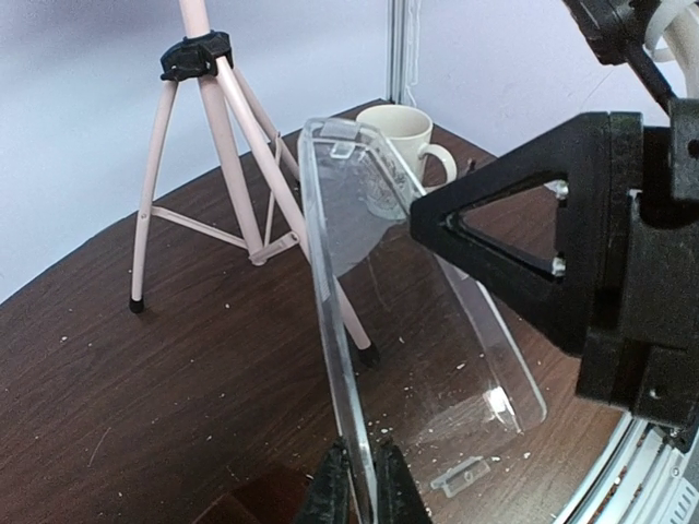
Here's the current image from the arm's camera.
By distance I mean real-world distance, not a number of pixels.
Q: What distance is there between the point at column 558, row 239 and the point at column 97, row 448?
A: 44.7 cm
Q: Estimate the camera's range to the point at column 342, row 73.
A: 66.7 cm
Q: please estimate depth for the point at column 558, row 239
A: 8.8 cm
